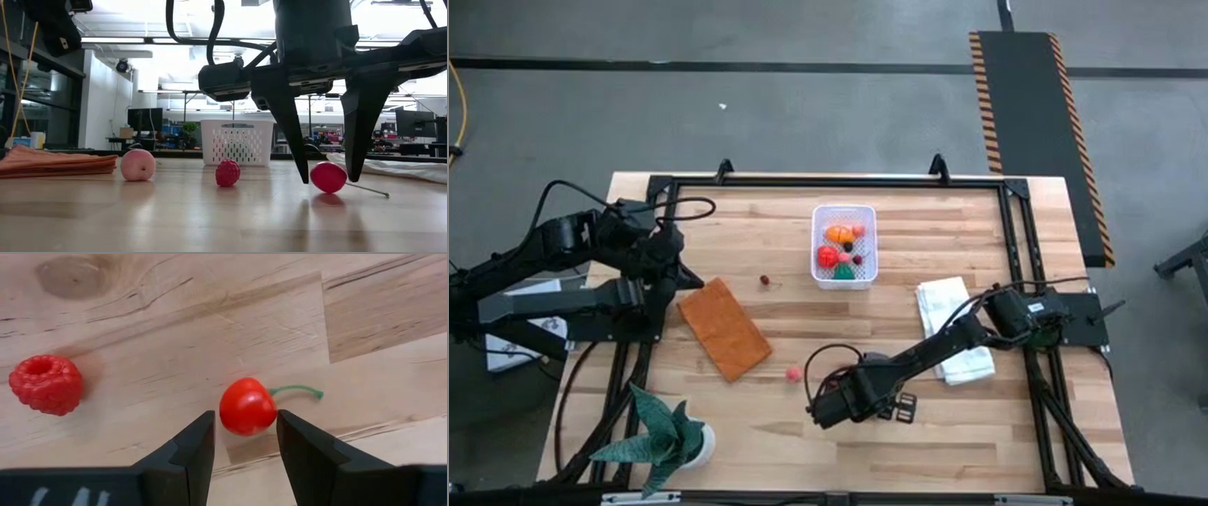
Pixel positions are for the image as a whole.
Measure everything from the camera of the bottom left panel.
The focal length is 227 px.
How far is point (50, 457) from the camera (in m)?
0.118
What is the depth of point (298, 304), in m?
0.103
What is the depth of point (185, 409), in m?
0.116
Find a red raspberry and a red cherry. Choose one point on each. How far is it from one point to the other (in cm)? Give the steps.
Red raspberry: at (46, 385), depth ~ 8.6 cm
Red cherry: at (247, 406), depth ~ 10.3 cm
Offset across the image ~ 7.9 cm
Depth offset = 10.3 - 8.6 = 1.7 cm
Straight-line distance = sqrt(offset across the image**2 + depth offset**2) = sqrt(7.9**2 + 1.7**2) = 8.1 cm
